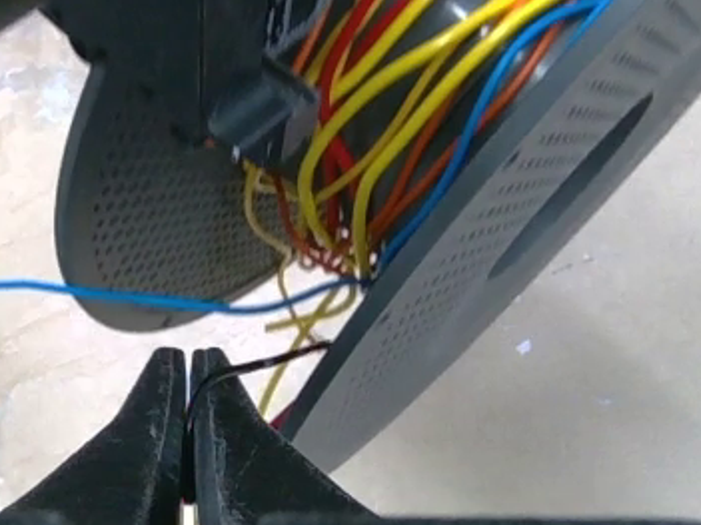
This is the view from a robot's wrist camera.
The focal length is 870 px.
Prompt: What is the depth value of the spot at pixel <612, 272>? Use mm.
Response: 391 mm

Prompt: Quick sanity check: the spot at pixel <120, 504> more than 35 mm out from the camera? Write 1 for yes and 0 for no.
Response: 1

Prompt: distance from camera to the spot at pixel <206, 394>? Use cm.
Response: 11.6 cm

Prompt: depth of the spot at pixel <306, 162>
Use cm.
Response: 19.3 cm

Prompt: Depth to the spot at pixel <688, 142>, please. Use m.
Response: 0.407 m

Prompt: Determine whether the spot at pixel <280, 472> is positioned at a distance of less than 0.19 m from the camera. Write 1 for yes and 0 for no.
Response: 1

